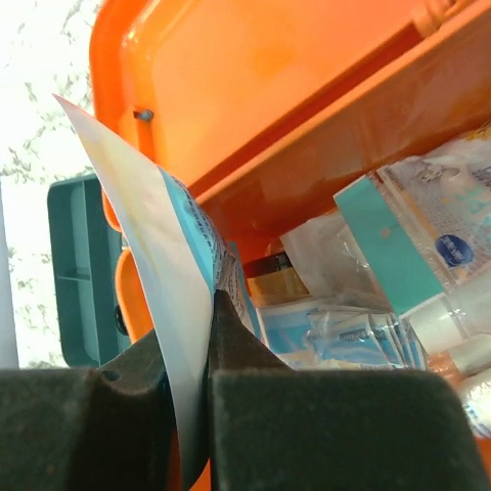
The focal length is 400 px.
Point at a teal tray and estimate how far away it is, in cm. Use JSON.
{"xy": [82, 332], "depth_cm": 48.2}
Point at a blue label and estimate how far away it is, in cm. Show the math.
Location: (452, 248)
Edges: (443, 235), (464, 263)
Size in the image = √((464 - 443)² + (263 - 235)²) = 35 px
Actual size ≈ 1.4 cm
Depth = focal length × actual size / size in the image = 400 × 1.4 / 35 = 16.0 cm
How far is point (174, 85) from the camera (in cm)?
23.7
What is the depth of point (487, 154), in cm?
16.4
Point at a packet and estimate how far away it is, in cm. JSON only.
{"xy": [184, 261], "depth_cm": 10.3}
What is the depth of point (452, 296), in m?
0.164
